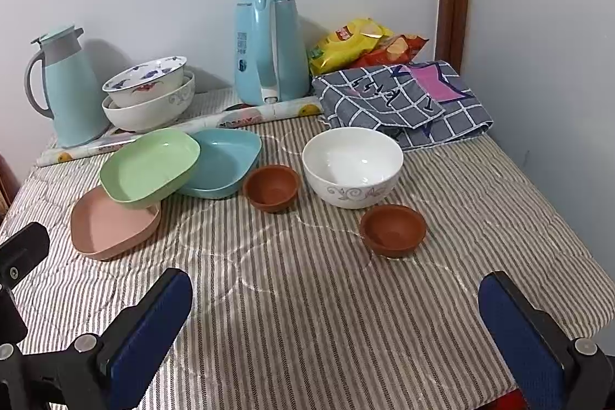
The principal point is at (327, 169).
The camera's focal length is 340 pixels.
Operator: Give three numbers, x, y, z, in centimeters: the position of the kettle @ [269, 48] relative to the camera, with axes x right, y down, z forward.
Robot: (-10.4, -20.0, 49.7)
